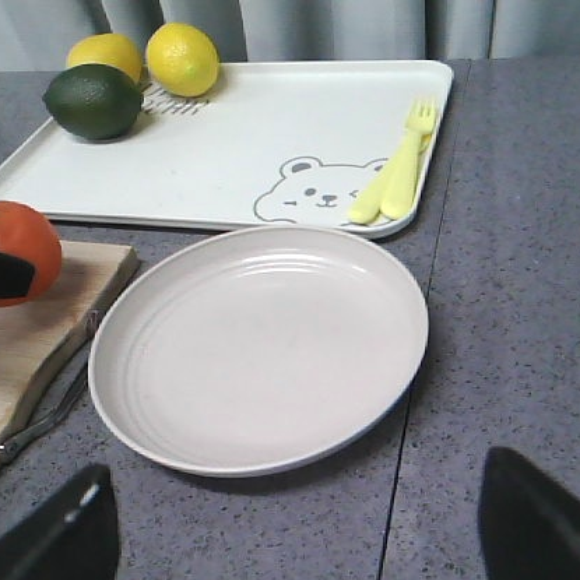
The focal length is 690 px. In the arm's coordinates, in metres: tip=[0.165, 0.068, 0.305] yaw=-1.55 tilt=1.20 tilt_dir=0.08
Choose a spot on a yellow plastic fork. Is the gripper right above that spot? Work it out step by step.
Yellow plastic fork: at (397, 175)
Where the gripper would land: below the picture
Error right in the picture ≈ 0.045 m
Error up in the picture ≈ 0.390 m
Picture right, in the arm's axes = (cos(yaw), sin(yaw)) = (cos(-1.55), sin(-1.55)) = (0.021, -1.000)
Picture up, in the arm's axes = (-sin(yaw), cos(yaw)) = (1.000, 0.021)
Move = error right × picture right + error up × picture up = 0.045 × (0.021, -1.000) + 0.390 × (1.000, 0.021) = (0.391, -0.037) m
New position = tip + move = (0.165, 0.068) + (0.391, -0.037) = (0.556, 0.031) m
Distance to move = √(0.391² + (-0.037)²) = 0.393 m
Lined up (within 0.02 m)? 0.393 ≥ 0.02, so no
